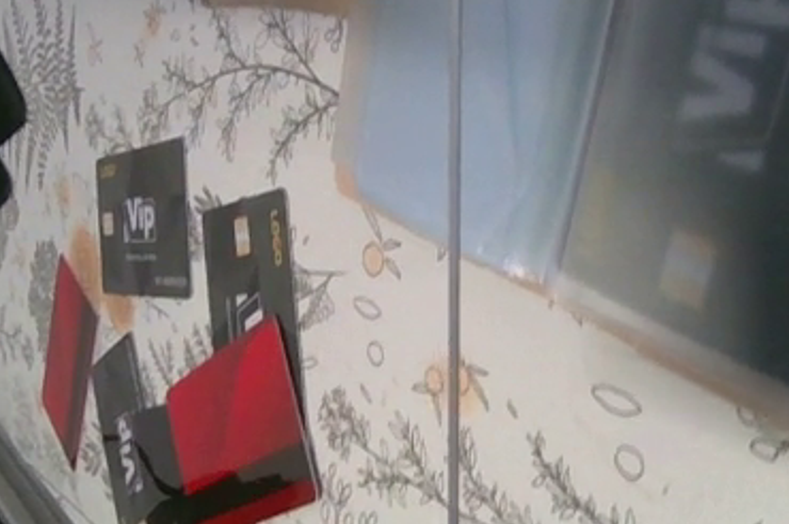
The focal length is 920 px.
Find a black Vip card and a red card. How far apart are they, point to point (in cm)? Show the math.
Black Vip card: at (146, 250), depth ≈ 33.2 cm
Red card: at (233, 399), depth ≈ 28.0 cm
Offset in the image plane ≈ 6.4 cm
Depth offset = 33.2 - 28.0 = 5.2 cm
Straight-line distance = sqrt(offset in the image plane^2 + depth offset^2) = sqrt(6.4^2 + 5.2^2) = 8.2 cm
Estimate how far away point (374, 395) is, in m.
0.225
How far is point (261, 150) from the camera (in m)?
0.261
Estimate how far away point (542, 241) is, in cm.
16.4
